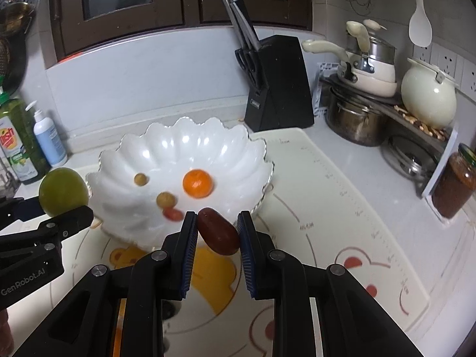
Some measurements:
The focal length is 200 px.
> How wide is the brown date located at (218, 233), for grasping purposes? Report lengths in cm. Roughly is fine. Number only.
2
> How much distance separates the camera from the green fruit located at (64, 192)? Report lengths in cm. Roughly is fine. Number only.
13
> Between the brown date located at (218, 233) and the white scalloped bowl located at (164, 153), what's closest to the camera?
brown date
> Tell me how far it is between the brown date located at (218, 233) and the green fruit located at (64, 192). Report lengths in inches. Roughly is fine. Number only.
5
